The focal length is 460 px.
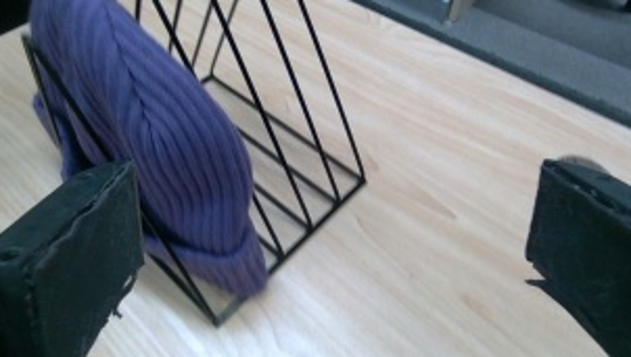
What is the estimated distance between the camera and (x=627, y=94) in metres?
1.31

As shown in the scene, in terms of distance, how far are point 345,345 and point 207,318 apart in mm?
90

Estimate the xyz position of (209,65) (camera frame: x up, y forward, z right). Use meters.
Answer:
(0.114, 0.450, -0.107)

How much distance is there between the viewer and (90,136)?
0.856ft

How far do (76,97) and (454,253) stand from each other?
26.7 cm

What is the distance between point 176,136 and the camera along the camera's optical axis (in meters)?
0.21

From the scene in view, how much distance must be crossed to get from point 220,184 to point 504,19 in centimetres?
154.8

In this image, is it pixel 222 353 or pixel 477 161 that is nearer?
pixel 222 353

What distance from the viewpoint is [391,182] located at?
0.37m

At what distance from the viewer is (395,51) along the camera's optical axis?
475 mm

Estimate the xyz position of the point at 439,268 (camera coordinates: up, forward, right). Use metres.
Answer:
(-0.063, 0.328, 0.087)

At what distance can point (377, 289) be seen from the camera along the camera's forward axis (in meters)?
0.32

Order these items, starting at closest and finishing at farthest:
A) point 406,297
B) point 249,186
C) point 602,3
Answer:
point 249,186 → point 406,297 → point 602,3

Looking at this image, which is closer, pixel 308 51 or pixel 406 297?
pixel 406 297

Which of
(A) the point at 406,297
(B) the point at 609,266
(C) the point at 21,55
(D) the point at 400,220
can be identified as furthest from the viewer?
(C) the point at 21,55

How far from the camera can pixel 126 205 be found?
0.08 meters

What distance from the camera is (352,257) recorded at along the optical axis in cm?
32.9

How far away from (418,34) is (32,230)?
0.48m

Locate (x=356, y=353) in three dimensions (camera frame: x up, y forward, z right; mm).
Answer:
(-109, 291, 25)

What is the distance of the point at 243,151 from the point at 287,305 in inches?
4.86

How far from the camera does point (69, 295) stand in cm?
6.6

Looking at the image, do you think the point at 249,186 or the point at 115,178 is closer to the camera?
the point at 115,178

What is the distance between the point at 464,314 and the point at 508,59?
1.27 m
